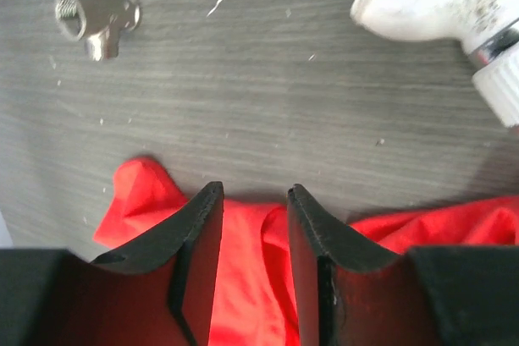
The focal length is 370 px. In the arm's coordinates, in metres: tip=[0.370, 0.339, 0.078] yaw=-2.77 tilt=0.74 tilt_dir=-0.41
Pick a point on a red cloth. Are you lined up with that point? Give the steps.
Red cloth: at (500, 221)
Going straight down, the gripper lands at: (318, 143)
Gap right in the picture ≈ 0.087 m
Gap up in the picture ≈ -0.002 m
Picture right, in the arm's axes = (cos(yaw), sin(yaw)) = (cos(-2.77), sin(-2.77)) = (-0.932, -0.363)
Picture up, in the arm's axes = (-sin(yaw), cos(yaw)) = (0.363, -0.932)
Move = gap right × picture right + gap up × picture up = 0.087 × (-0.932, -0.363) + (-0.002) × (0.363, -0.932) = (-0.082, -0.030) m
Target = tip + move = (0.370, 0.339) + (-0.082, -0.030) = (0.288, 0.309) m
Length of the move = √((-0.082)² + (-0.030)²) = 0.087 m
Lined up (within 0.02 m)? 0.087 ≥ 0.02, so no
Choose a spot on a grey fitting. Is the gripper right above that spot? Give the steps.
Grey fitting: at (94, 16)
Going straight down, the gripper lands at: (318, 143)
Gap right in the picture ≈ -0.124 m
Gap up in the picture ≈ 0.064 m
Picture right, in the arm's axes = (cos(yaw), sin(yaw)) = (cos(-2.77), sin(-2.77)) = (-0.932, -0.363)
Picture up, in the arm's axes = (-sin(yaw), cos(yaw)) = (0.363, -0.932)
Move = gap right × picture right + gap up × picture up = -0.124 × (-0.932, -0.363) + 0.064 × (0.363, -0.932) = (0.139, -0.015) m
Target = tip + move = (0.370, 0.339) + (0.139, -0.015) = (0.509, 0.324) m
Length of the move = √(0.139² + (-0.015)²) = 0.140 m
Lined up (within 0.02 m)? 0.140 ≥ 0.02, so no
